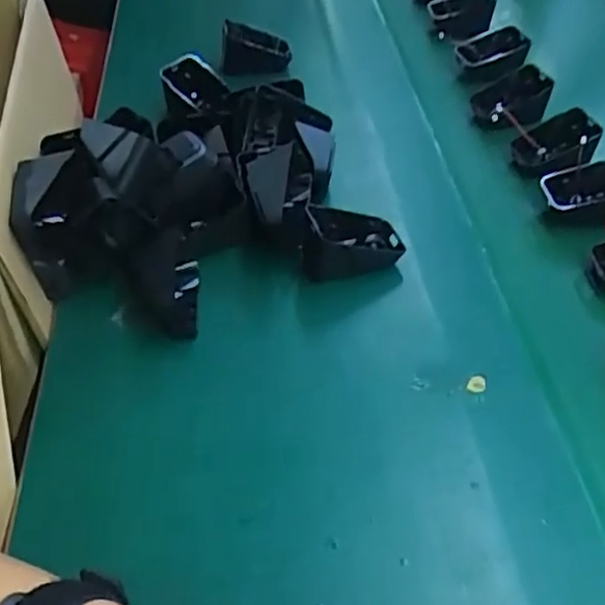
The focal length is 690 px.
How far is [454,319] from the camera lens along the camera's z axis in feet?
1.48

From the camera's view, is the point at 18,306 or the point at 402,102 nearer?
the point at 18,306

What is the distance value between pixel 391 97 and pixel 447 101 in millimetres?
52

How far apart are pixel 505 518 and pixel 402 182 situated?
299 millimetres

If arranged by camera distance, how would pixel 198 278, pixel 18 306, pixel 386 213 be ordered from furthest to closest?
pixel 386 213 → pixel 198 278 → pixel 18 306

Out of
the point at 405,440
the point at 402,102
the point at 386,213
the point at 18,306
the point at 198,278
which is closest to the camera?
the point at 405,440

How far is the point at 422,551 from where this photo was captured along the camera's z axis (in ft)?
1.10

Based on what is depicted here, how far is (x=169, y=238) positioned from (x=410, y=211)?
19.3 cm

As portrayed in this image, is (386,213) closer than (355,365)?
No

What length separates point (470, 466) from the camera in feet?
1.20

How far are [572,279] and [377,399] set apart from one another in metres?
0.20

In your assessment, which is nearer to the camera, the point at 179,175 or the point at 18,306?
the point at 18,306

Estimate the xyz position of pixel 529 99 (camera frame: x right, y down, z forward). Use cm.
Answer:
(20.0, -17.9, 60.6)

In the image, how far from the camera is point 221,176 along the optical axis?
1.627 feet

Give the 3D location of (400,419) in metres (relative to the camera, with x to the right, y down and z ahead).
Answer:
(0.056, 0.067, 0.387)

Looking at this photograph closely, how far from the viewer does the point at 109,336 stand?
435 mm

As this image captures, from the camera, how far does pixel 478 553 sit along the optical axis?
33.2 cm

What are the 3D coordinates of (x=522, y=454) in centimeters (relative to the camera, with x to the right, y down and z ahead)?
(12.2, 8.4, 37.4)

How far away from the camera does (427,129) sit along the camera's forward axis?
0.60 metres

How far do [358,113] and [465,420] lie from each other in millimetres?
325

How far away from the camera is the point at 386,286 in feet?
1.54

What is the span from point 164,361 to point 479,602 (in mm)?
227

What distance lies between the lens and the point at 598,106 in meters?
1.39
